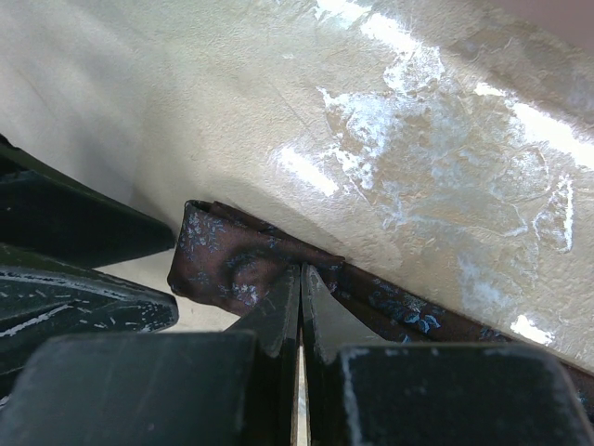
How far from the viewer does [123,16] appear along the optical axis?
0.170 m

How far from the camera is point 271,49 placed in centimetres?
14.6

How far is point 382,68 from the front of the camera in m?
0.132

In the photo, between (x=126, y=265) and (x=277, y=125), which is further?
(x=126, y=265)

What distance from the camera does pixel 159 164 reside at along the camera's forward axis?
0.183 m

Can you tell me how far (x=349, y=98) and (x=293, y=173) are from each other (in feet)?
0.124

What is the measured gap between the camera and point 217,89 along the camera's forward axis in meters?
0.160

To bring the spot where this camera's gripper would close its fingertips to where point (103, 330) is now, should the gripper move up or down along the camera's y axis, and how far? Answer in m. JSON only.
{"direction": "down", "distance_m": 0.019}

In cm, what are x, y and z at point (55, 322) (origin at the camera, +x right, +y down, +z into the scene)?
(-8.5, 3.2, 12.3)

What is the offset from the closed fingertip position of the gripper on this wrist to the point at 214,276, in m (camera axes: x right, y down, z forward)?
(-0.036, 0.002, 0.005)

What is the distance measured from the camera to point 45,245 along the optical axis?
0.164m

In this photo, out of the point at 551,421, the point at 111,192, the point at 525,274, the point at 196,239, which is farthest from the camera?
the point at 111,192

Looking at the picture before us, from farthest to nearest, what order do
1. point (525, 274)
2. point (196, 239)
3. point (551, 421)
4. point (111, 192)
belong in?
point (111, 192)
point (196, 239)
point (525, 274)
point (551, 421)

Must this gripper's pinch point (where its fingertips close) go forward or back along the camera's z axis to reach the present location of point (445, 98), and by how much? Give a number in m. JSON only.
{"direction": "back", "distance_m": 0.023}

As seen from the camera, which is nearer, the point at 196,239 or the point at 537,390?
the point at 537,390

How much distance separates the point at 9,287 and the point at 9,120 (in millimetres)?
164

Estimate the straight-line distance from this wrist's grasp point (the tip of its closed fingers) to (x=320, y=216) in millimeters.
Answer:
25

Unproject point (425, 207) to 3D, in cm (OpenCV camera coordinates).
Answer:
(4.6, -0.8, 13.7)

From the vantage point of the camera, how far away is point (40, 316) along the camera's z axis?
0.392 ft

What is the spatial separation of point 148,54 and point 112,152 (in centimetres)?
5.6

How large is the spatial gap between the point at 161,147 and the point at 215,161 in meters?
0.033

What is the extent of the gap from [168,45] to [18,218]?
101 mm

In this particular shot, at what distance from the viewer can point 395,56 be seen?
5.09 inches

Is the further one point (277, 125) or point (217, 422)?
point (277, 125)

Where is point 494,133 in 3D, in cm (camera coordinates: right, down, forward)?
(6.4, -3.2, 12.3)

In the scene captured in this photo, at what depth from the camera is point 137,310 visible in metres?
0.133

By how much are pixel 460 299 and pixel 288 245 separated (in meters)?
0.071
